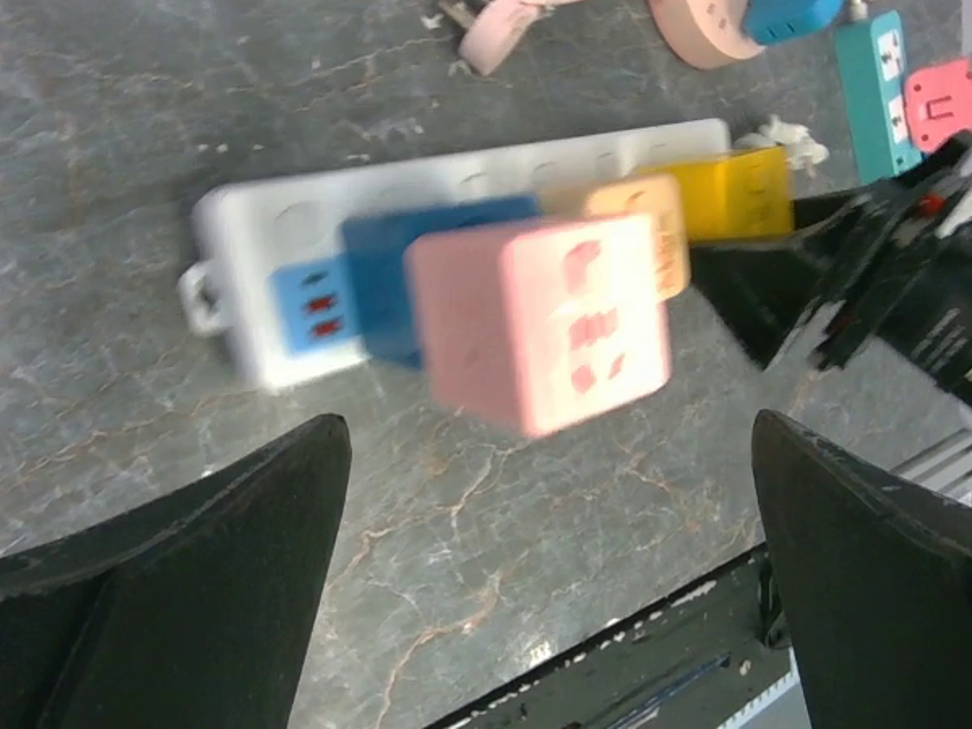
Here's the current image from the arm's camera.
I'm about to grab the pink cube at (547, 323). How wide is it?
~0.077 meters.
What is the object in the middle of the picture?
a pink block with darker pink markings
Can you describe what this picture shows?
A wrist or gripper camera looks down at colourful blocks, including a pink one, in and over a long white tray, with dark gripper fingers at the lower edges and more colourful pieces near the top right.
What's the distance to the pink cube at (547, 323) from the camera position?
~0.196 meters.
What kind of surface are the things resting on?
a grey, marble-patterned surface with pale veins
